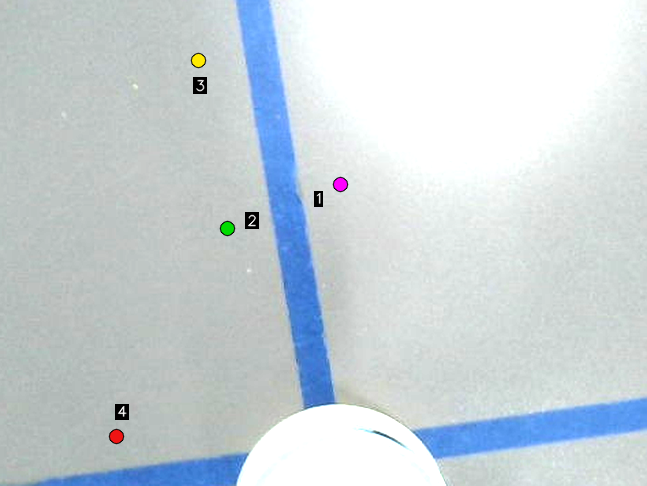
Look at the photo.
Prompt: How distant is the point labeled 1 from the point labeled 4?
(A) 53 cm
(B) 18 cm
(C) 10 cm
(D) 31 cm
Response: C

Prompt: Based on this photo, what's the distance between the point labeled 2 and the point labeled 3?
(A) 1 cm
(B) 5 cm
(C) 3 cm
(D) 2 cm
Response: B

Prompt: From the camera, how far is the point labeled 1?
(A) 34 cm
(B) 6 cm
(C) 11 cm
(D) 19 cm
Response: D

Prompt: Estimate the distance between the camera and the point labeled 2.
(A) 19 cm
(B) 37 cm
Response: A

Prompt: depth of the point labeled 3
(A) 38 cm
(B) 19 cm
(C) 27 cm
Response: B

